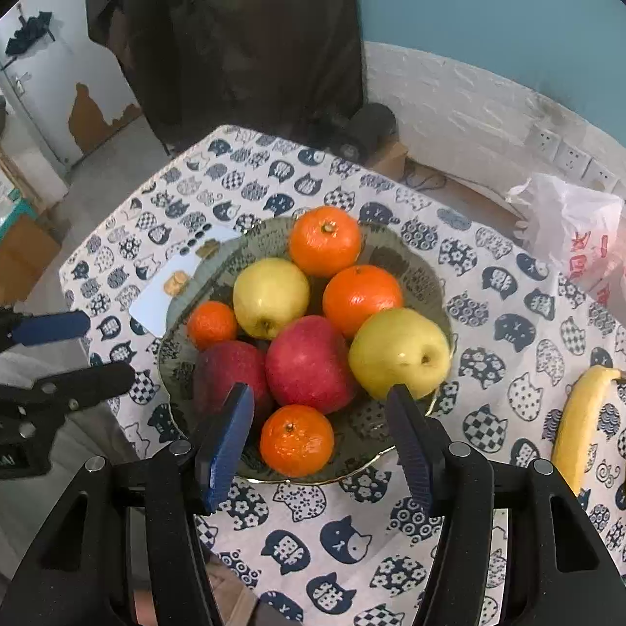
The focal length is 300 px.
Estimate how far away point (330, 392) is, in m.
0.195
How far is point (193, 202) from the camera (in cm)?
39.4
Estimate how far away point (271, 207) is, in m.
0.365
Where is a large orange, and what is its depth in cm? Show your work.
Pixel: (324, 243)
Endpoints: (292, 259), (356, 222)
Apparent size = √((356 − 292)² + (259 − 222)²) = 74 px
True size ≈ 6.5 cm
Depth = focal length × true size ÷ apparent size = 300 × 6.5 ÷ 74 = 26.4 cm
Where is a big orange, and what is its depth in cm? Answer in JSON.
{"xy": [297, 437], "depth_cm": 16.6}
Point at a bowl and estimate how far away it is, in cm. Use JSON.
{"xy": [362, 439], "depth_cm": 22.4}
